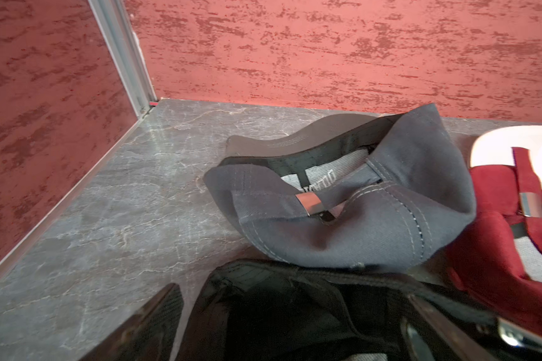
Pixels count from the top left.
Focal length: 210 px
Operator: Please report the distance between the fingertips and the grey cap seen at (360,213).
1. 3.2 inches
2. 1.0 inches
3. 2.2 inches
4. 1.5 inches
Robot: 3. 2.2 inches
